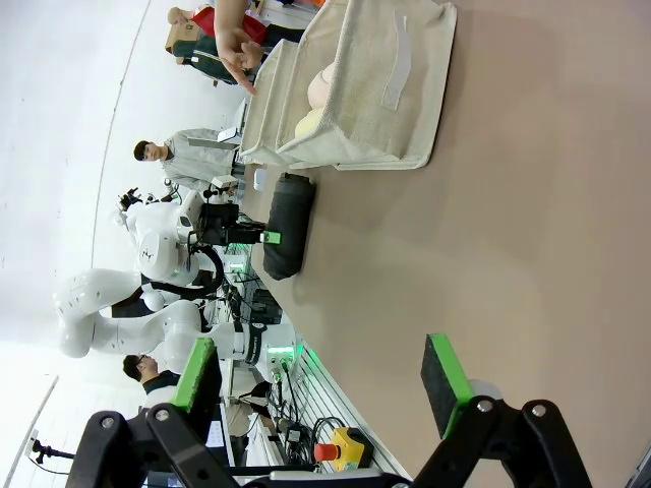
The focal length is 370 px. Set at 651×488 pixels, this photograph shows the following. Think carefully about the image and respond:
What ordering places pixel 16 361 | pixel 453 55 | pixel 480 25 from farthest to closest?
pixel 16 361
pixel 453 55
pixel 480 25

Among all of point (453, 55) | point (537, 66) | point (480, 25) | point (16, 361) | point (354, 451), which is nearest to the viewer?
point (537, 66)

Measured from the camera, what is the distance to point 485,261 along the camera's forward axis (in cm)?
30.2

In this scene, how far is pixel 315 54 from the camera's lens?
1.912 feet

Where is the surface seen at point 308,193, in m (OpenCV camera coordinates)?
(-0.035, -0.113, 0.715)

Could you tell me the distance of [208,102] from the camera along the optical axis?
4320mm

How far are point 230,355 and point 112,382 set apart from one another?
3608 millimetres

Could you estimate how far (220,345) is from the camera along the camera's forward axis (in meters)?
1.014

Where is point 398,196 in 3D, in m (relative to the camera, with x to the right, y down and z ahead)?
(0.088, -0.067, 0.447)

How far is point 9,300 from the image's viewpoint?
3428 millimetres

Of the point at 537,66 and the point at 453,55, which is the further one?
the point at 453,55

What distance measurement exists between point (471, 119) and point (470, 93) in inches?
1.23

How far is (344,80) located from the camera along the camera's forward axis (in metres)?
0.334

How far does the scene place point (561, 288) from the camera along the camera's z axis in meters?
0.226

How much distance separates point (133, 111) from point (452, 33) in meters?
4.559

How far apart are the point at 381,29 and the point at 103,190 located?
450.6 centimetres

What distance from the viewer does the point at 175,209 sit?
737mm

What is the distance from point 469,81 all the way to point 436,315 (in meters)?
0.246

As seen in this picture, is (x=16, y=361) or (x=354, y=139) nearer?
(x=354, y=139)

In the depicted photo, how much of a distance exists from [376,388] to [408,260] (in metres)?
0.161

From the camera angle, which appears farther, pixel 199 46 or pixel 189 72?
pixel 189 72

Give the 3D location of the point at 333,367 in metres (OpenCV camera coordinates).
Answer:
(0.010, 0.177, 0.543)

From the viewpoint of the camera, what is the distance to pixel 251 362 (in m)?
1.078
